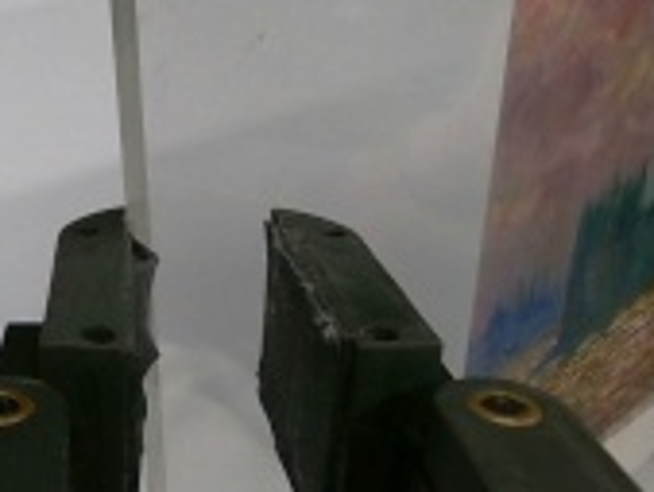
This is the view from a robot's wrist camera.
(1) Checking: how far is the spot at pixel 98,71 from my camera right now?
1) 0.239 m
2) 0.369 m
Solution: 2
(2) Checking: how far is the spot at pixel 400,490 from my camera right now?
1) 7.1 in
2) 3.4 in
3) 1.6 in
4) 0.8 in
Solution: 2
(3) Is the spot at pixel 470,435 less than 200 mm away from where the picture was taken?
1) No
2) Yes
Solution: 2
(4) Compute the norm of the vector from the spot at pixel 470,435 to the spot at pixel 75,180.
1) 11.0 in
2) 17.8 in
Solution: 1
